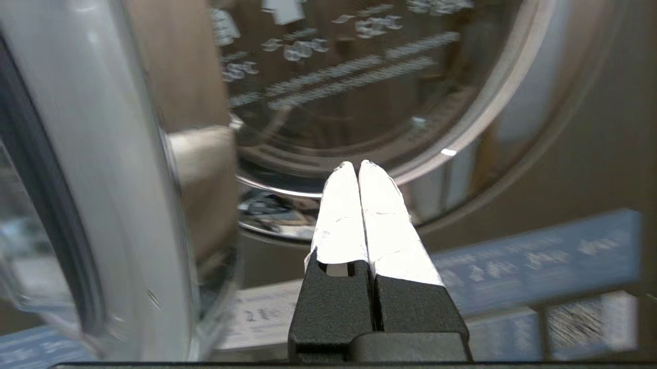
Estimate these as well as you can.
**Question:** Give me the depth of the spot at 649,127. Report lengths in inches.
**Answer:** 14.1 in

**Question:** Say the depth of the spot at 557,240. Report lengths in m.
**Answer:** 0.402 m

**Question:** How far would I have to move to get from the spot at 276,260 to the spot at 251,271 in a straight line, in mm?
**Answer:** 40 mm

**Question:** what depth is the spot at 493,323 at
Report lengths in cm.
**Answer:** 44.3 cm

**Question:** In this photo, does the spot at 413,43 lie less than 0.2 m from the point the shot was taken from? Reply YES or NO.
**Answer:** NO

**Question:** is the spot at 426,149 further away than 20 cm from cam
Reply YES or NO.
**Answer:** YES

